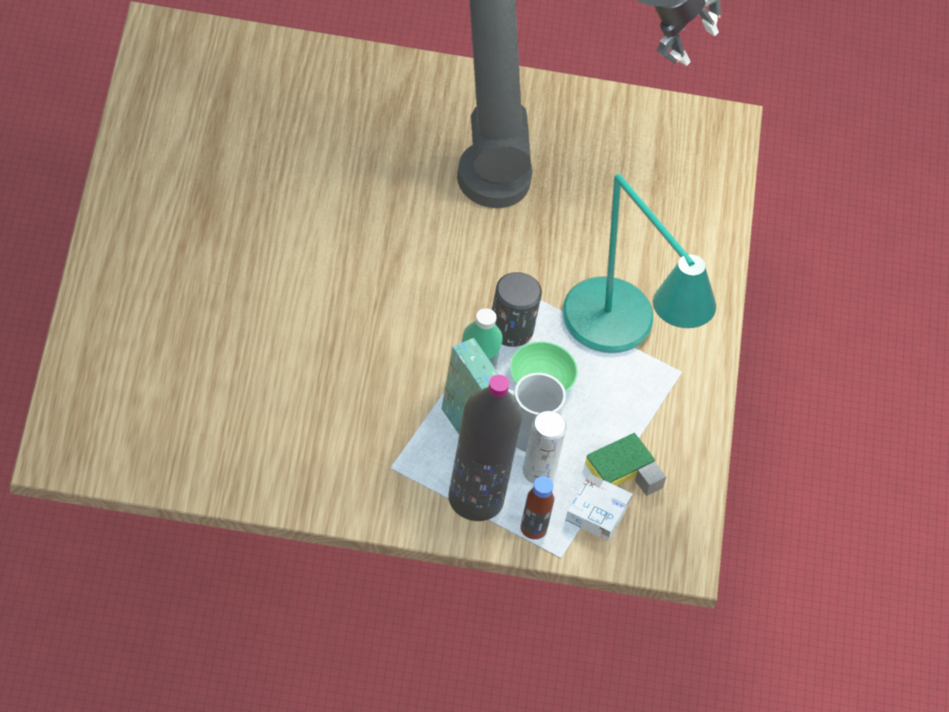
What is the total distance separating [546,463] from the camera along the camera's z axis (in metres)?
5.08

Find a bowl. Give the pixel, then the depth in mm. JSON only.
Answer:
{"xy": [545, 363], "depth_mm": 5261}

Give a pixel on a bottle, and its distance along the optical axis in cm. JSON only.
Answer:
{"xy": [485, 452], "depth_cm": 492.3}

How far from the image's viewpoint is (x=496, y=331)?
511.2 cm

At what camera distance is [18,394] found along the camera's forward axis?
19.256ft

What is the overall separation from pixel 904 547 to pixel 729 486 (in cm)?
33.0

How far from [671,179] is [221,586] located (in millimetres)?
1048

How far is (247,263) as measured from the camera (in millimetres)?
5319

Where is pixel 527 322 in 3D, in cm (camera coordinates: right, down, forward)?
(8.4, -5.3, 522.6)

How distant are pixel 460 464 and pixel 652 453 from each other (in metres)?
0.36

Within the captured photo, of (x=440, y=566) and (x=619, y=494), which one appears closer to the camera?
(x=619, y=494)

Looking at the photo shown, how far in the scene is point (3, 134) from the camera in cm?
620.7

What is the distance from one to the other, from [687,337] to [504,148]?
1.397 ft

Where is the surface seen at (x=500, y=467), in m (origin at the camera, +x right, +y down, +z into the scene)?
(0.039, 0.168, 4.963)

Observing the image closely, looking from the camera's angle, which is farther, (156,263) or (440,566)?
(440,566)

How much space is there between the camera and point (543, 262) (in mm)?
5387

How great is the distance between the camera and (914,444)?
6.02 metres

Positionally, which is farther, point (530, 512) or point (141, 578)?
point (141, 578)

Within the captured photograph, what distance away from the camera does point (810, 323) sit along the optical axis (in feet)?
20.20
